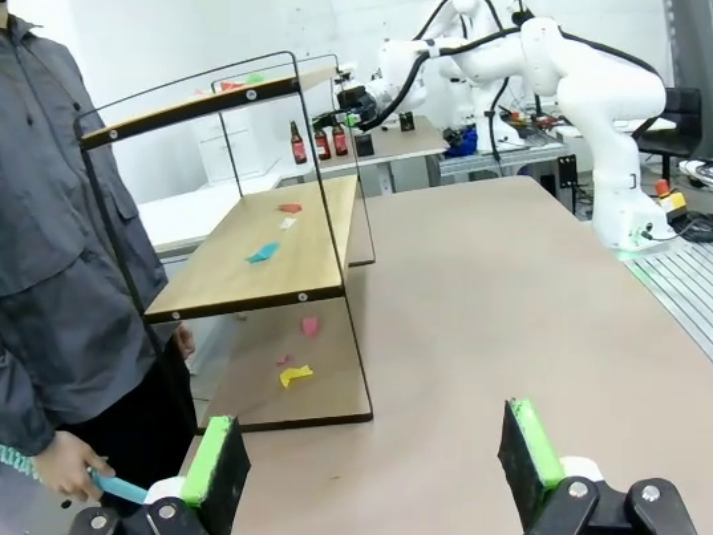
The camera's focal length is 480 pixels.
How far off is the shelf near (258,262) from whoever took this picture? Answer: Depth: 51 cm.
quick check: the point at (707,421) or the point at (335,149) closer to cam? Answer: The point at (707,421).
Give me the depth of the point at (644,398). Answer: 42 cm, roughly.
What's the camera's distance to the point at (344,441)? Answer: That's 46 cm.
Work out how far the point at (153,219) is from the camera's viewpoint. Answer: That's 148 cm.
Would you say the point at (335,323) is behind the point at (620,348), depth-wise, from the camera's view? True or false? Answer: true
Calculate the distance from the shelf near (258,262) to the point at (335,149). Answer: Looks like 192 cm.
